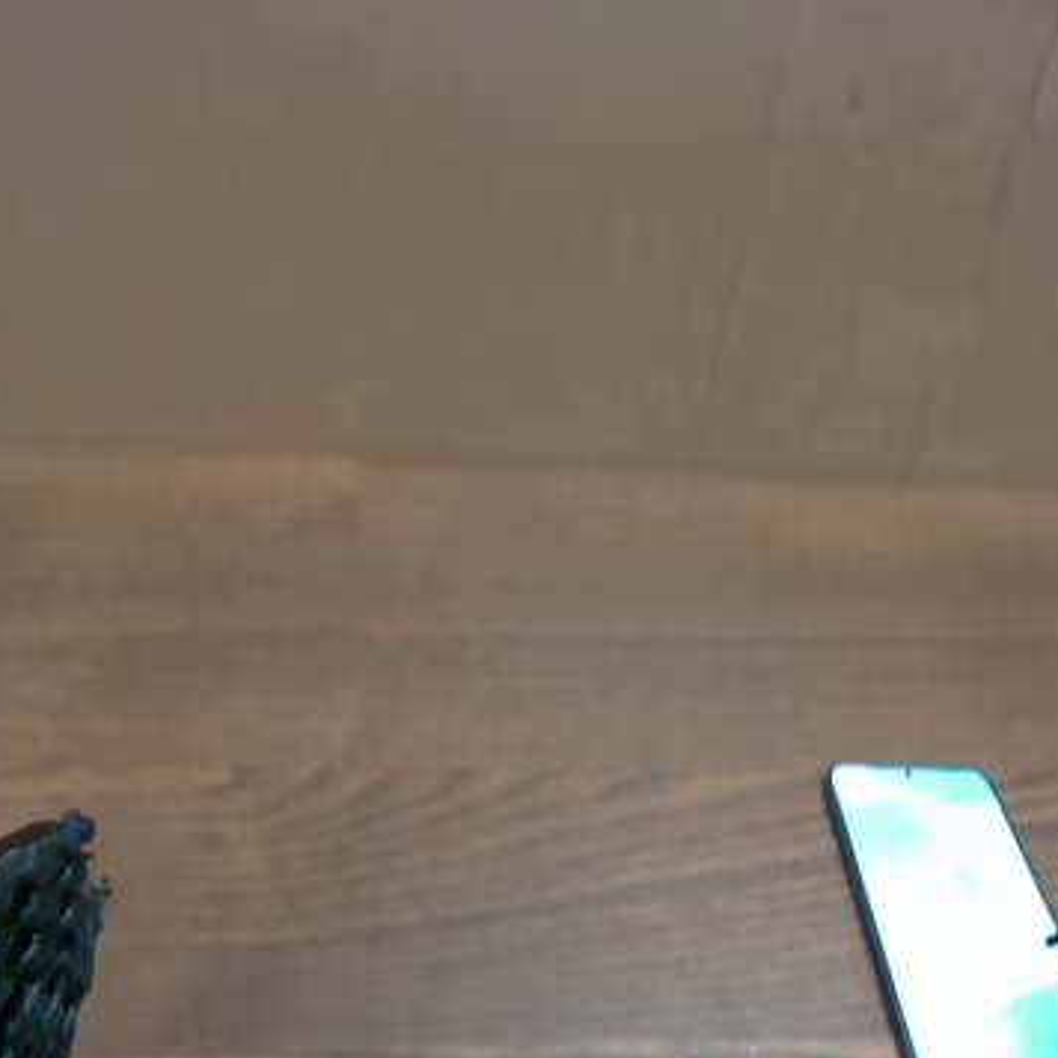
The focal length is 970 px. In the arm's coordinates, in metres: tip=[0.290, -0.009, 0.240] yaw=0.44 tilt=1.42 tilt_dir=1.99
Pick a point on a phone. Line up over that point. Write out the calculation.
Phone: pixel (988, 1000)
Spot straight below the gripper: below the image
Error right in the image ≈ 0.183 m
Error up in the image ≈ 0.130 m
Image right, in the arm's axes = (cos(yaw), sin(yaw)) = (cos(0.44), sin(0.44)) = (0.905, 0.426)
Image up, in the arm's axes = (-sin(yaw), cos(yaw)) = (-0.426, 0.905)
Move = error right × image right + error up × image up = 0.183 × (0.905, 0.426) + 0.130 × (-0.426, 0.905) = (0.110, 0.196) m
Target = tip + move = (0.290, -0.009) + (0.110, 0.196) = (0.400, 0.187) m
Length of the move = √(0.110² + 0.196²) = 0.225 m
Lined up already (within 0.02 m)? 0.225 ≥ 0.02, so no
